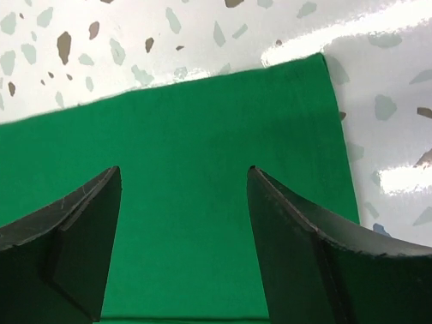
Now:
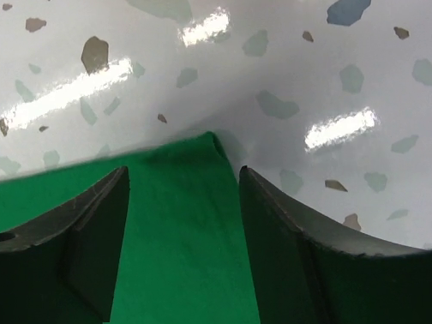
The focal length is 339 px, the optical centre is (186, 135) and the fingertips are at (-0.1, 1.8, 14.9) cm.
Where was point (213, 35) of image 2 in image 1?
out of view
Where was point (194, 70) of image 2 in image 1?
[314, 4]
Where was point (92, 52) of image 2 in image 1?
out of view
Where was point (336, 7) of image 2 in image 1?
out of view
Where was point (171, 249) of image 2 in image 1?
[267, 160]
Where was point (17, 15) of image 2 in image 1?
out of view
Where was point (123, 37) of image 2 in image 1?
out of view
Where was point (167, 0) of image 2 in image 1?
out of view
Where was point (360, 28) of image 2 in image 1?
out of view
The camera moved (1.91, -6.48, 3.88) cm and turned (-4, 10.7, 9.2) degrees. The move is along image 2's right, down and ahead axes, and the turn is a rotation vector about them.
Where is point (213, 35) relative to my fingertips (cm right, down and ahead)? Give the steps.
In image 1: out of view, so can't triangulate
Depth by eye ≈ 14.4 cm
Right of the camera = (x - centre x) · depth / focal length = (213 - 186) · 14.4 / 339 = 1.1 cm
Down from the camera = (y - centre y) · depth / focal length = (35 - 135) · 14.4 / 339 = -4.2 cm
Offset = (right, down, depth) - fingertips = (1.1, -4.2, 14.4) - (-0.1, 1.8, 14.9) = (1.2, -6.0, -0.5) cm
Between the fingers? no
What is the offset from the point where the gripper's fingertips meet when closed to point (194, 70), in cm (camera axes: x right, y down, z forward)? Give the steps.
In image 1: (314, 4)
Lens distortion: small
With the camera's turn undone = (314, 4) rotated by (4, -10.7, -9.2) degrees = (225, -31)
Shift in y = -31 - 70 = -101 px
Pixels from centre = -31 - 135 = -166 px
Depth = (focal length · move down - pixels from centre · move ahead) / shift = (339 · (-6.48) - (-166) · 3.88) / (-101) = (-2196.72 - (-644.08)) / (-101) = -1552.64 / (-101) = 15.4 cm
Right of the camera = (x - centre x) · depth / focal length = (194 - 186) · 15.4 / 339 = 0.4 cm
Down from the camera = (y - centre y) · depth / focal length = (70 - 135) · 15.4 / 339 = -3.0 cm
Offset = (right, down, depth) - fingertips = (0.4, -3.0, 15.4) - (-0.1, 1.8, 14.9) = (0.5, -4.8, 0.5) cm
Between the fingers? no
